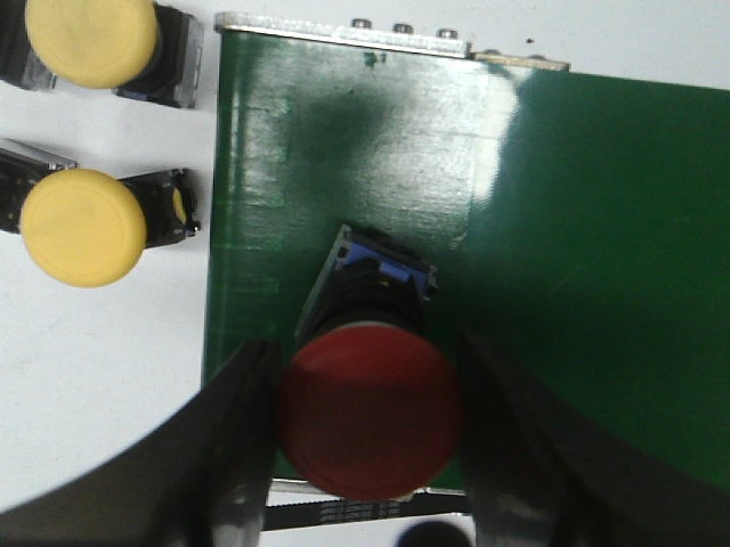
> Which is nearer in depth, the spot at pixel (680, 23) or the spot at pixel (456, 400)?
the spot at pixel (456, 400)
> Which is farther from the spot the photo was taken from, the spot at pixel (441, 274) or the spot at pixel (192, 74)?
the spot at pixel (192, 74)
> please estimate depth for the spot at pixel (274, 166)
7.1 in
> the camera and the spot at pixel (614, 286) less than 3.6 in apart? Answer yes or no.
no
